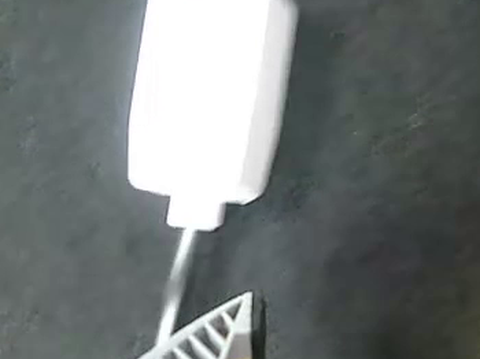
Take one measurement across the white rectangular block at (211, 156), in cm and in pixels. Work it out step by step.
Real size ≈ 3.4 cm
Endpoints: (128, 144), (270, 166)
Apparent size = √((270 - 128)² + (166 - 144)²) = 144 px
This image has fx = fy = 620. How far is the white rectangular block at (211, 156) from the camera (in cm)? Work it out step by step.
Depth = focal length · real size / apparent size = 620 · 3.4 / 144 = 14.6 cm
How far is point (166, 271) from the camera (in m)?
0.161
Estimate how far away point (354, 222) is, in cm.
14.5
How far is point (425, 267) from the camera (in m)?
0.138
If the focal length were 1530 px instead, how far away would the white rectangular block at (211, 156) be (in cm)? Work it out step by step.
Depth = focal length · real size / apparent size = 1530 · 3.4 / 144 = 36.1 cm
